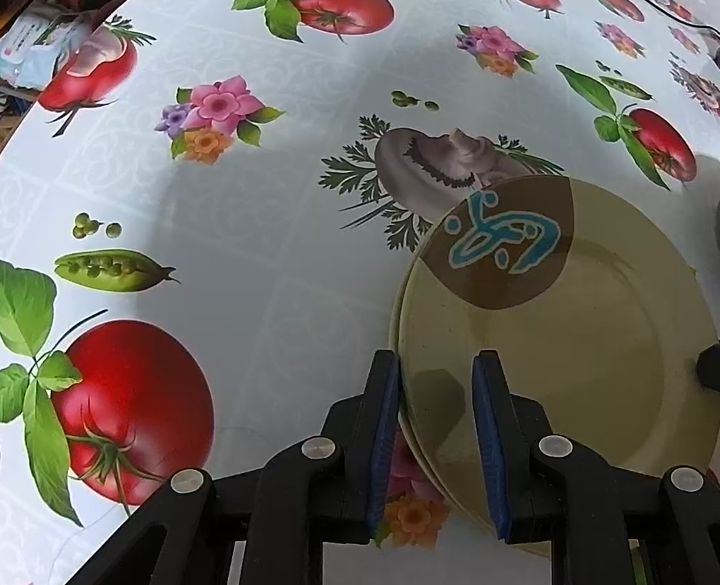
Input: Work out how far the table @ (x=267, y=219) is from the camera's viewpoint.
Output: Around 17.2cm
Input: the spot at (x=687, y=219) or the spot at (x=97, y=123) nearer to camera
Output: The spot at (x=97, y=123)
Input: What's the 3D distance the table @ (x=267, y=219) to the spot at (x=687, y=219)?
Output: Around 24.7cm
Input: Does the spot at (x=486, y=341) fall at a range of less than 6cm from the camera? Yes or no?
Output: No
